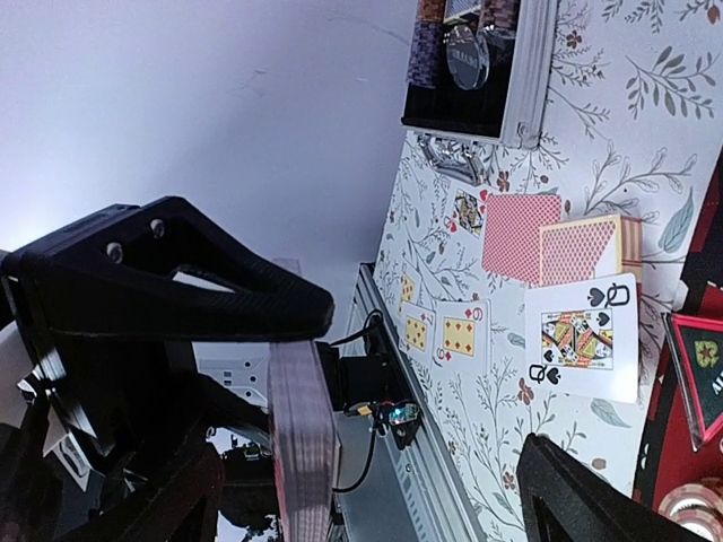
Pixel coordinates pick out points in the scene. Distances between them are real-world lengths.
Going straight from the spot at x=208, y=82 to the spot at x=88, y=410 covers 478 millimetres.
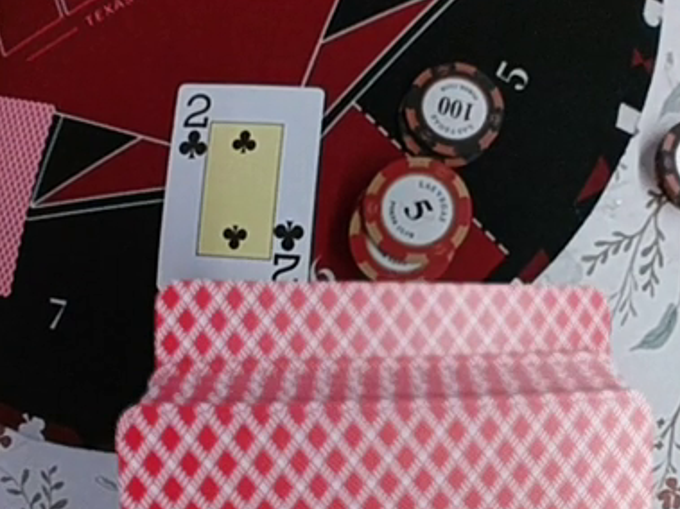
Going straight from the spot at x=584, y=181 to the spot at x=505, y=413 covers 199 millimetres.
